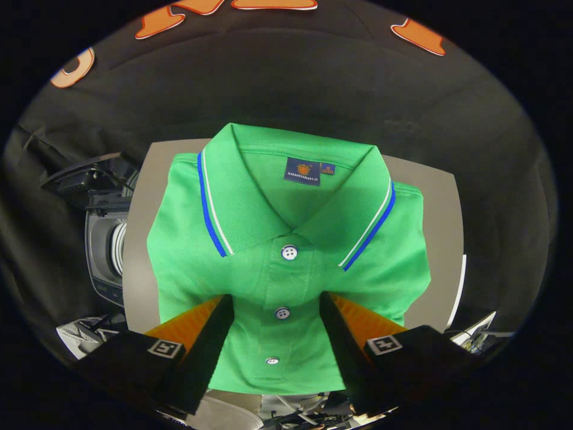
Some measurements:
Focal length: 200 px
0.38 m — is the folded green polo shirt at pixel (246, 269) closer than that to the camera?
yes
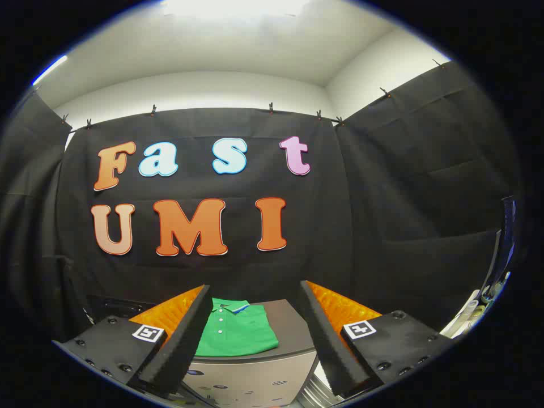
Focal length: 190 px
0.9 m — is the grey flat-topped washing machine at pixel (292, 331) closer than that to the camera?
yes
